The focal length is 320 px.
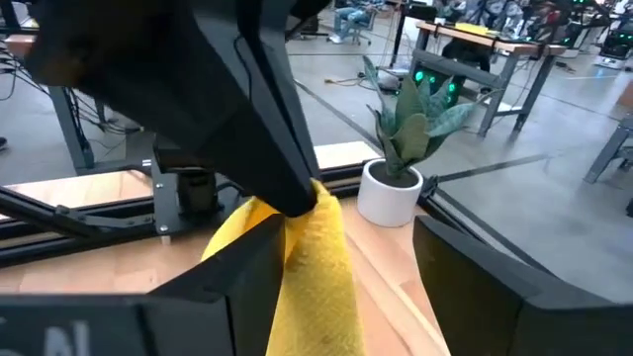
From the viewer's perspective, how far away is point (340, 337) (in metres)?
0.10

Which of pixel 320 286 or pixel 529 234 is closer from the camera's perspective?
pixel 320 286

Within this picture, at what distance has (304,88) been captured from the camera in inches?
149.37

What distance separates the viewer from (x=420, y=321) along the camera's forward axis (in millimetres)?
383

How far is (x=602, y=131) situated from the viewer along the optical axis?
139.64 inches

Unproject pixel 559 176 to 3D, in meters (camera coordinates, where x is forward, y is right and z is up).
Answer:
(2.593, 1.987, 0.007)

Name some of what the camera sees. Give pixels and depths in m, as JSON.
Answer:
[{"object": "hanging yellow cloth", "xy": [312, 267], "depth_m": 0.099}]

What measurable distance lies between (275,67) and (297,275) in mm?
64

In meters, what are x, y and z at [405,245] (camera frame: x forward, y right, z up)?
(0.495, 0.139, -0.105)

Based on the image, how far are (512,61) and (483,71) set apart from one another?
9.73 inches

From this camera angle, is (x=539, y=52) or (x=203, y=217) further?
(x=539, y=52)

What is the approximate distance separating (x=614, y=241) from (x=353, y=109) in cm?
229.1

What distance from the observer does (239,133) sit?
9.2 cm

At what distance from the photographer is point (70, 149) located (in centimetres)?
162.2

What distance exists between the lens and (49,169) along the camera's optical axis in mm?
1974

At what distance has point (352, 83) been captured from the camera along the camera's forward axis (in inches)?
162.44

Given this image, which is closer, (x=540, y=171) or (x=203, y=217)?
(x=203, y=217)

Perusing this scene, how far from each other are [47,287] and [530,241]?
7.126 ft
